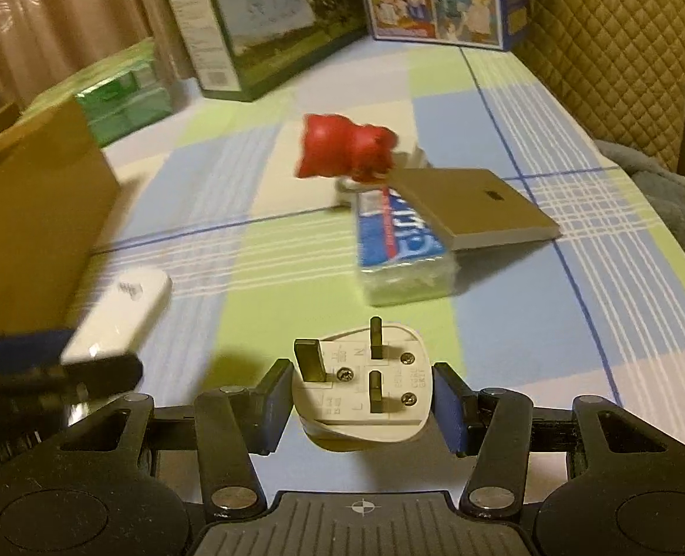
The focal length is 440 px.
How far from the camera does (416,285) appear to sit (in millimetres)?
252

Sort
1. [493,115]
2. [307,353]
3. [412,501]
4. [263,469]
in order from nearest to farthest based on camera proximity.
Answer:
1. [412,501]
2. [307,353]
3. [263,469]
4. [493,115]

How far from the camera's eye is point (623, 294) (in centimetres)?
22.4

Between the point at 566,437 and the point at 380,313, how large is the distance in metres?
0.18

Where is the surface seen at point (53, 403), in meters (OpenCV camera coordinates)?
(-0.093, 0.041, 0.114)

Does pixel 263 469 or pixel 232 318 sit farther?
pixel 232 318

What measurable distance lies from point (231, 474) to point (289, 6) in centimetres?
60.9

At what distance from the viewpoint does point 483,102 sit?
0.41 m

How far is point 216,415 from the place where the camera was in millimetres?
87

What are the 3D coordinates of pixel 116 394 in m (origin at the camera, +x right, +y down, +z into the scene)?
(-0.089, 0.046, 0.152)

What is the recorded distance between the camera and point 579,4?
0.52 metres

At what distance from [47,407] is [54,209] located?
0.973ft

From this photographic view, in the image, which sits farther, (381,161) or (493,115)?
(493,115)

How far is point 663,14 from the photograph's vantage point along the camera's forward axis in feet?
1.61

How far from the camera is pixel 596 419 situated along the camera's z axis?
2.90 inches

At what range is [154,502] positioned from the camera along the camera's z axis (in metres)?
0.06

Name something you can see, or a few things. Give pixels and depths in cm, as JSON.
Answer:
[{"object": "white three-pin plug adapter", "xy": [364, 389], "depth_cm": 13.4}, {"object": "grey flat box", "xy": [475, 210], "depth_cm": 26.1}, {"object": "wrapped blue-and-white pack", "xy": [402, 248], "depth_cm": 24.9}, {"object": "red toy", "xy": [343, 148], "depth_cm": 29.5}]

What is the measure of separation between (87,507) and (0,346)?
0.524 feet
